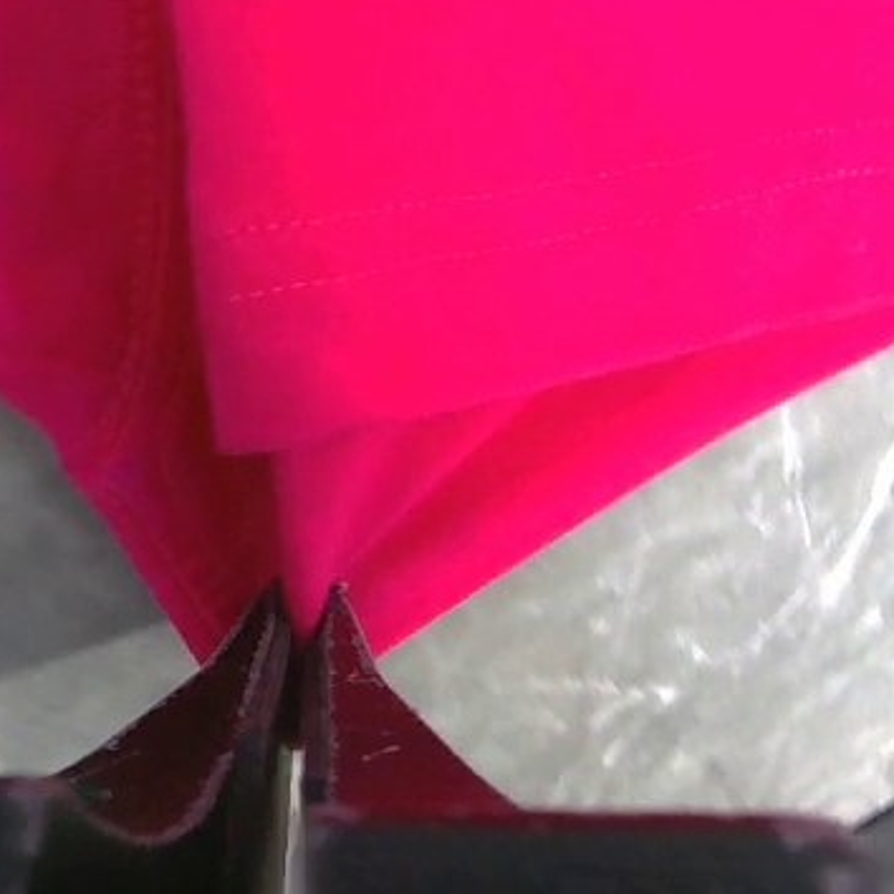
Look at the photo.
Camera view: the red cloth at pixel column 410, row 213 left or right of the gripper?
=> right
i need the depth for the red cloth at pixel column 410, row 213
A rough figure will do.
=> 118 mm
